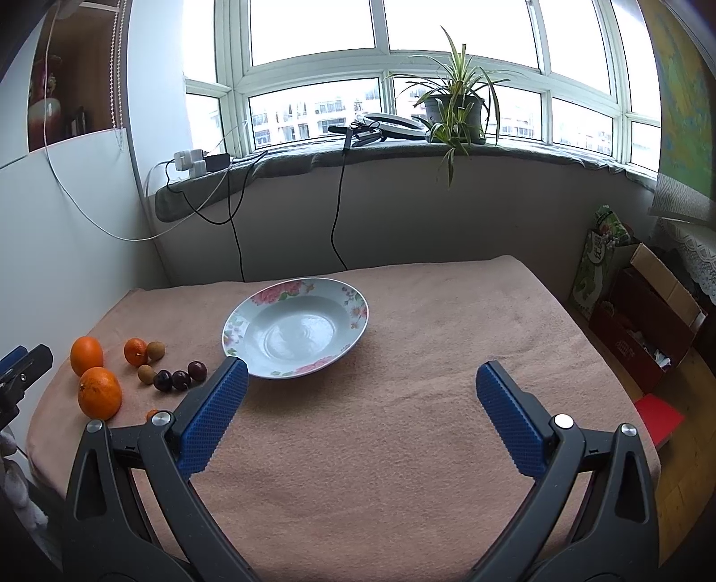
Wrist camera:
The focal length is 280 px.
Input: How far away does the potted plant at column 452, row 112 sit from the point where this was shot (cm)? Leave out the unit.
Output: 40.1
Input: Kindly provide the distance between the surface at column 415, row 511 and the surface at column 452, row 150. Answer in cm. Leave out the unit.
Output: 48.8
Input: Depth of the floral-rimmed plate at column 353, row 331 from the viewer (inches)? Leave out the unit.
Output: 11.6
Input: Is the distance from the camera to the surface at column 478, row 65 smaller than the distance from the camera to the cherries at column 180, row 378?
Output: Nope.
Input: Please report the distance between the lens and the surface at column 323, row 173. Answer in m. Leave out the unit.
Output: 0.510
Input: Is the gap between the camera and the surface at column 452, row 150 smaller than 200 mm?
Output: Nope.
